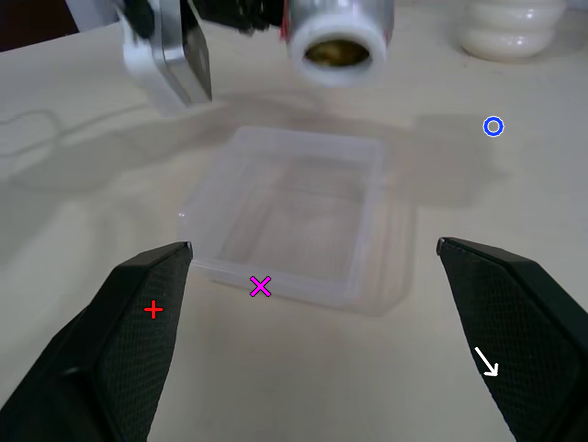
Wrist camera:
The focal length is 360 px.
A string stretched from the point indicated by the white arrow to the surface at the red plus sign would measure 7.3 cm.
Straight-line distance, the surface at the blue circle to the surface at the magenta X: 25.3 cm.
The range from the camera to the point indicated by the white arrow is 7.6 cm.
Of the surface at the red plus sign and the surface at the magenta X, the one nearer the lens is the surface at the red plus sign.
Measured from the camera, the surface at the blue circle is 31.6 cm away.
